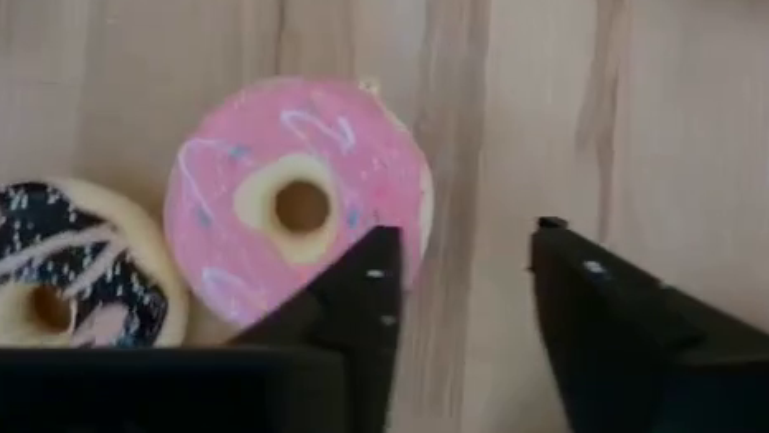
What distance along the pointing axis separates the jaws from the large brown donut near 28,283? Reply in plain English. The remaining forward travel before the fingers are even with the large brown donut near 28,283 is 3.9 cm.
The large pink donut near 297,204: still ahead of the fingertips after they advance 3 cm in the direction they face? yes
In this wrist-cam shot, should you move up or down to point straight at the large brown donut near 28,283? Reply in plain English. To point straight at the large brown donut near 28,283, the robot's hand shifts in its camera picture down.
The large pink donut near 297,204 sits on which side of the fingers, left or right? Reply in plain English. To line up with the large pink donut near 297,204, the gripper must shift left.
If the gripper were to line up with the large brown donut near 28,283, would it shift left or right? Reply in plain English. In the photo, the large brown donut near 28,283 is found to the left of the gripper.
